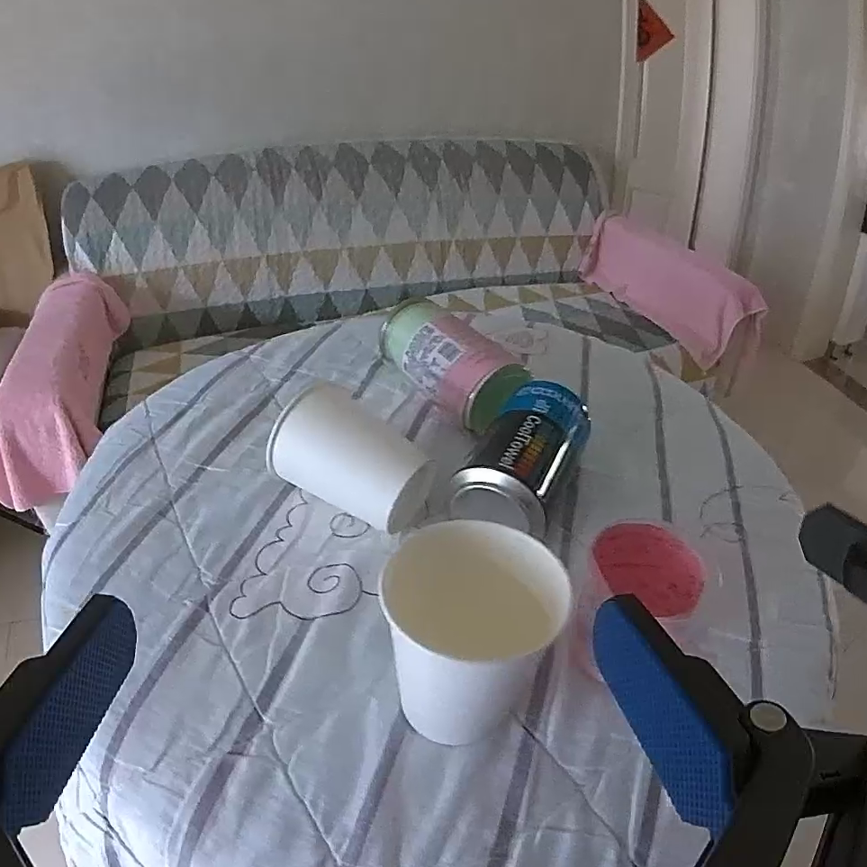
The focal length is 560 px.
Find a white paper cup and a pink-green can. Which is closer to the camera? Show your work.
White paper cup: pixel (329, 449), depth ≈ 32.4 cm
Pink-green can: pixel (470, 376), depth ≈ 38.2 cm
Compare the depths: 32.4 < 38.2
Closer: white paper cup
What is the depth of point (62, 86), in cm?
109.0
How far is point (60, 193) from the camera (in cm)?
125.1
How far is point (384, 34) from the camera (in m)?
1.27
